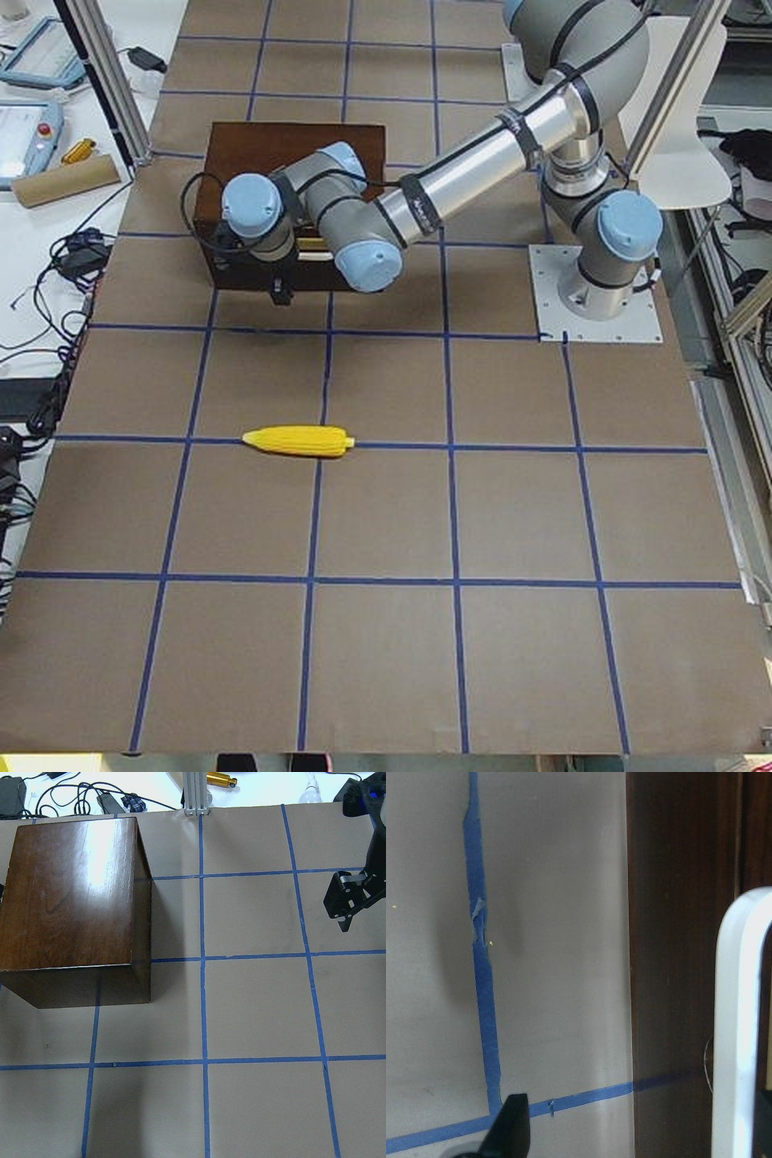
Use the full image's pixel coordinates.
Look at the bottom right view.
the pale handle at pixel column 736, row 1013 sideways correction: 1 in to the right
